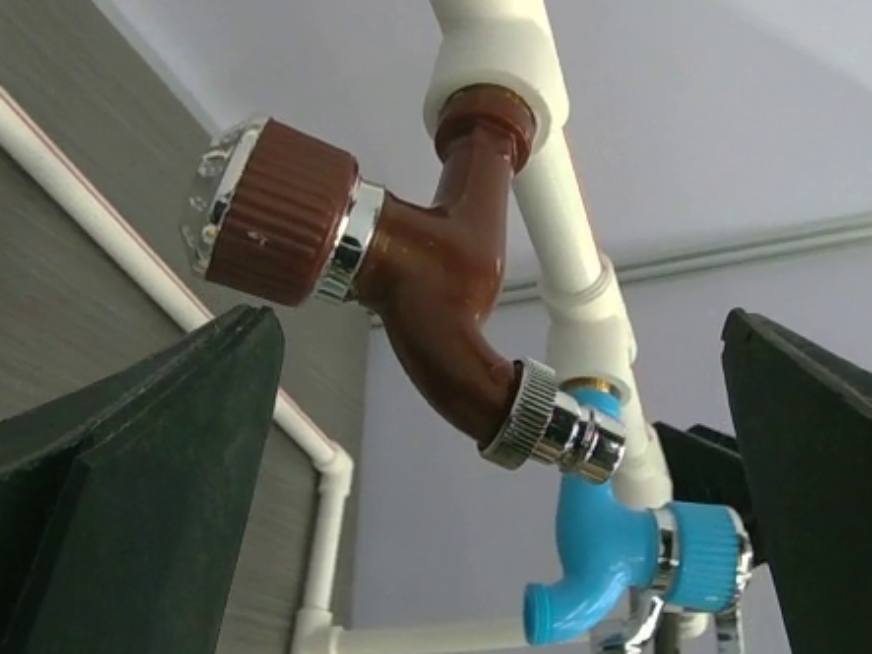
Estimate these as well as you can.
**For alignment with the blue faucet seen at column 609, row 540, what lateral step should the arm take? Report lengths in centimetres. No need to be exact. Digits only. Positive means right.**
3

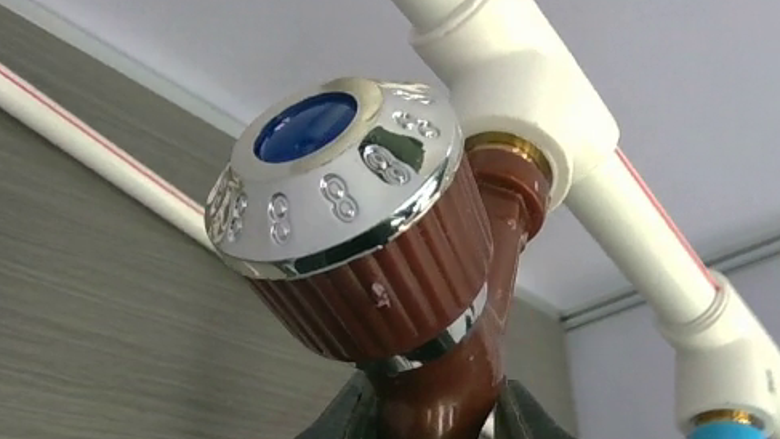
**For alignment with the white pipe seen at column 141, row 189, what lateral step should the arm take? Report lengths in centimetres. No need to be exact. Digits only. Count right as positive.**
-24

